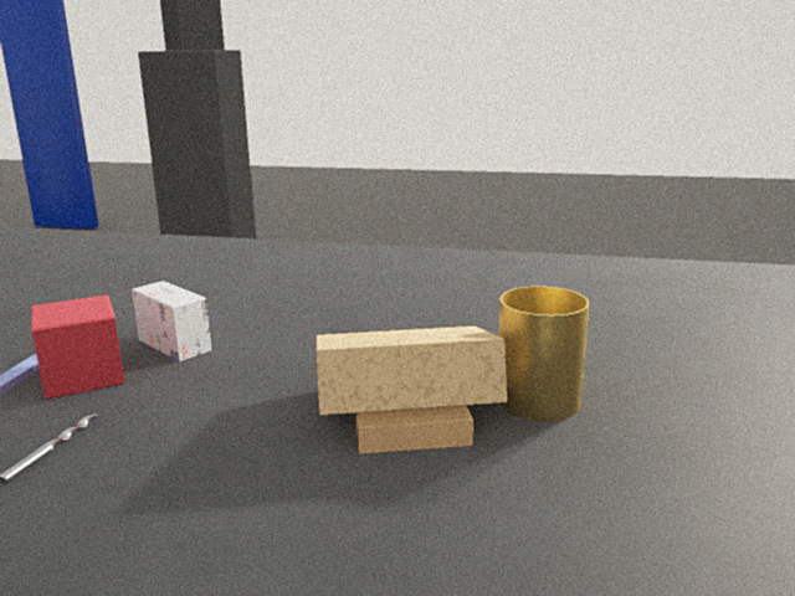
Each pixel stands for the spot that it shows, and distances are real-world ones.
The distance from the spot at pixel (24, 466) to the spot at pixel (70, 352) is 10.4 centimetres.
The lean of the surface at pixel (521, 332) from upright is 0°.
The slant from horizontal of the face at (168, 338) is 90°.
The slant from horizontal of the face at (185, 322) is 90°.
